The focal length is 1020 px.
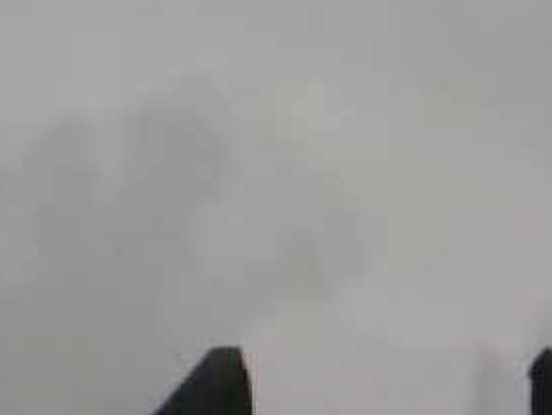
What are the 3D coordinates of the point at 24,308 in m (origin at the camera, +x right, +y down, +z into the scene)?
(-0.088, 0.035, 0.376)

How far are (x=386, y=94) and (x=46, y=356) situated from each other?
0.148m

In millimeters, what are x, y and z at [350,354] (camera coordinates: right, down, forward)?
(24, 47, 326)

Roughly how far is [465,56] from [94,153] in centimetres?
14.3

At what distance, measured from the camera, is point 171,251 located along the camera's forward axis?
0.363 m

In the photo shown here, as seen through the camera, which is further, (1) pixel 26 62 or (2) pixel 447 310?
(1) pixel 26 62

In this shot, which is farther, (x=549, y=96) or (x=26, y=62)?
(x=26, y=62)

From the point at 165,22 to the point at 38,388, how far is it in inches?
5.54

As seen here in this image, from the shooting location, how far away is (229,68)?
376 millimetres

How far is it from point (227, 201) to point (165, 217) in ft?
0.078

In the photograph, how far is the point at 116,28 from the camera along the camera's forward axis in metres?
0.402

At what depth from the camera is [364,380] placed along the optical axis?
1.057 ft

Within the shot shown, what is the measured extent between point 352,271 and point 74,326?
0.102 meters

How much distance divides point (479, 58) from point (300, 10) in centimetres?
7.2

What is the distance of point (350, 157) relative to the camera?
347 mm

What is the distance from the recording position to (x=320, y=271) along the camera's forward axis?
0.339 metres

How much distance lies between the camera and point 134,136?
384 millimetres

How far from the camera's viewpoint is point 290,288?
341 mm

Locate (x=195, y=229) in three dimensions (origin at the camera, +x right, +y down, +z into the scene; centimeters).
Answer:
(-2.8, 0.8, 36.2)

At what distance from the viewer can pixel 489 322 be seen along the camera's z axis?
0.311m
